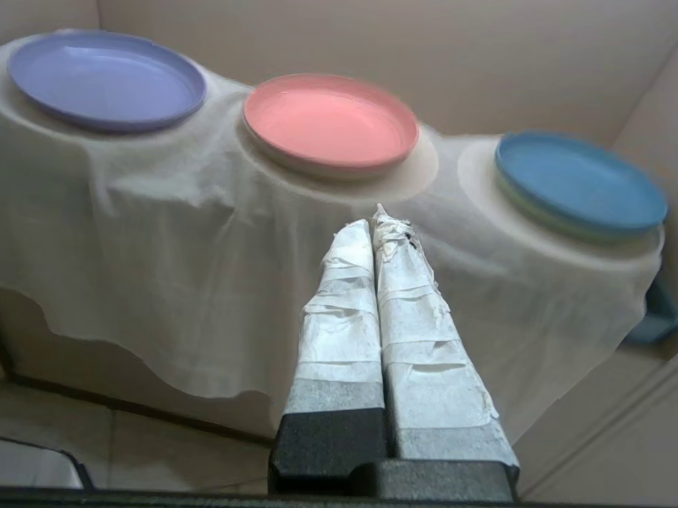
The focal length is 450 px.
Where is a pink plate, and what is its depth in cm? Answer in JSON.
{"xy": [324, 118], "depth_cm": 52.3}
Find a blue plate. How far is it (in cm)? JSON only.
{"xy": [566, 175], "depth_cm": 55.6}
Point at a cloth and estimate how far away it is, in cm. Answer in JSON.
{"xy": [152, 231], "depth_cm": 44.8}
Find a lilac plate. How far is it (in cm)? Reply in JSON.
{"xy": [108, 80], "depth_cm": 51.0}
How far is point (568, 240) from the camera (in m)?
0.475
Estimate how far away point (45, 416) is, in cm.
69.8
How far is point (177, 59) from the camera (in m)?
0.571
